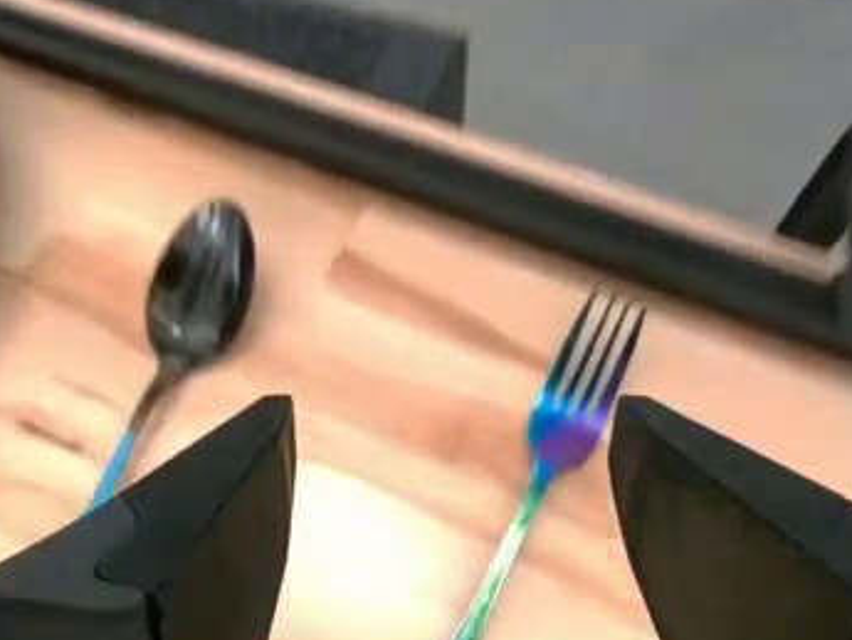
Turn the image upside down: which of the fork near <559, 453> or the spoon near <183, 305> would now appear higher? -> The fork.
From the camera's view, which way should the fork near <559, 453> not be slid if it is meant to get closer to the black frame rail near <396, 142> sideways: left or right? -> Right.
Suppose a tracker confused the two and placed the fork near <559, 453> at the spoon near <183, 305>'s location. In the image, is its error toward the left or right? -> Left.
Does a push to the right in the image carry the spoon near <183, 305> toward or away from the black frame rail near <396, 142>? -> Toward.
